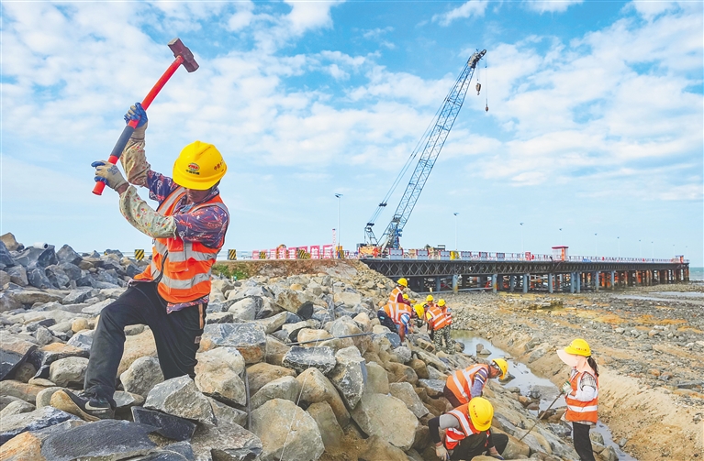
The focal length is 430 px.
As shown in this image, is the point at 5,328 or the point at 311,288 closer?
the point at 5,328

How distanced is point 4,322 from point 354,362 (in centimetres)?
552

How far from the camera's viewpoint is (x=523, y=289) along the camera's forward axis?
46.9 meters

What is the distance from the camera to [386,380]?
15.8 ft

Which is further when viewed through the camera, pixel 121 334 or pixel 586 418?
pixel 586 418

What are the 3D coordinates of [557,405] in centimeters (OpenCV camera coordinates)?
(455, 388, 958)

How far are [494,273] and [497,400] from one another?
37.9 m

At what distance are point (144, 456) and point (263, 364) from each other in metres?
1.85

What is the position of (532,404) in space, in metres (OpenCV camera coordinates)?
(4.03, 3.89, 9.66)

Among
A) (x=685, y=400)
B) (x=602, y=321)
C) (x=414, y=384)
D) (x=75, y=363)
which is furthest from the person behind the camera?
(x=602, y=321)

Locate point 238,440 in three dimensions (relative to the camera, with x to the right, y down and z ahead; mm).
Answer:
(-724, 1336, 2754)

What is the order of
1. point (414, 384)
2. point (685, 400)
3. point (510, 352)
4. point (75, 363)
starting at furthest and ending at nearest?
point (510, 352)
point (685, 400)
point (414, 384)
point (75, 363)

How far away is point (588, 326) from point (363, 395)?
18381mm

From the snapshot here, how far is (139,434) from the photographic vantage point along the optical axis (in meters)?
2.39

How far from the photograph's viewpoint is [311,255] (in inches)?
1242

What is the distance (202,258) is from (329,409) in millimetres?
1890

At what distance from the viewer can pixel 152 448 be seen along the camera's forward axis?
2.35 metres

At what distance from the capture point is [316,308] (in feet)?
23.2

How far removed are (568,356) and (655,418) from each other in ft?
14.0

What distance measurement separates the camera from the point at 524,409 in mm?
9023

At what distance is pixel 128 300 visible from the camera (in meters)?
2.70

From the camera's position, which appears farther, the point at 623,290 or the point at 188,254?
the point at 623,290

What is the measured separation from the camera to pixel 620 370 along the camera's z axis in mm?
11062
